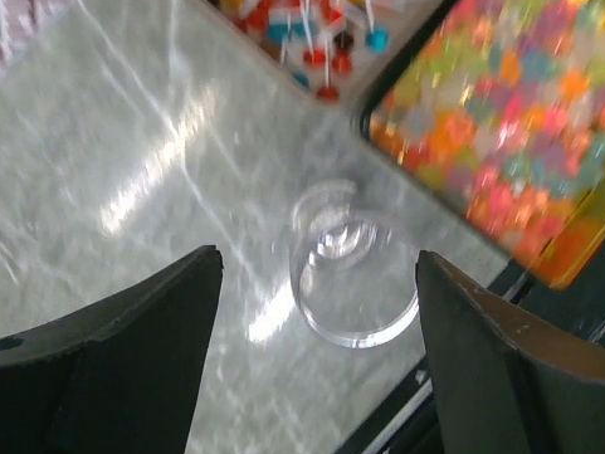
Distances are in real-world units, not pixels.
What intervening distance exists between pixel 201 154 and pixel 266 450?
22.2 centimetres

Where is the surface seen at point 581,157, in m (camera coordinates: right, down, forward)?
(0.194, -0.048, 0.325)

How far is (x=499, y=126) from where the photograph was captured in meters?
0.315

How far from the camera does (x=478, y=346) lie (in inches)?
3.45

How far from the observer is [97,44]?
30.4cm

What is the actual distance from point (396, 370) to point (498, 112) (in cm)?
19.7

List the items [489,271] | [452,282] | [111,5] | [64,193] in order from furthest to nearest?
[489,271]
[64,193]
[111,5]
[452,282]

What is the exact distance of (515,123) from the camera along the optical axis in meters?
0.316

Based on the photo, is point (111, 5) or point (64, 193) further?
point (64, 193)

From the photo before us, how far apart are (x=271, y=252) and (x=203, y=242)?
4.6cm

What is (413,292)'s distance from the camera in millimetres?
352

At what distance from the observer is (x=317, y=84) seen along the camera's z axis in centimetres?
30.6

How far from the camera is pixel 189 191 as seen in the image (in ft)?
1.075

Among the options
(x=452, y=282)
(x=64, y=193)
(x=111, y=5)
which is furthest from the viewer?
(x=64, y=193)

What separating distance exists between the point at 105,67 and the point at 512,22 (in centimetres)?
26.0

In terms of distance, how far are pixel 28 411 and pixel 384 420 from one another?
1.137ft

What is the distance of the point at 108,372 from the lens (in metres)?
0.083

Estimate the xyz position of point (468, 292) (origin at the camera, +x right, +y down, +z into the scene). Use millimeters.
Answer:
(36, 14, 105)

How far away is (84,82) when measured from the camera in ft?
1.014

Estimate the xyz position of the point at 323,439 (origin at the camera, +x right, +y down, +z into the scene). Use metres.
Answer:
(0.017, 0.158, 0.374)

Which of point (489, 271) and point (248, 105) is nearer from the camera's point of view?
point (248, 105)
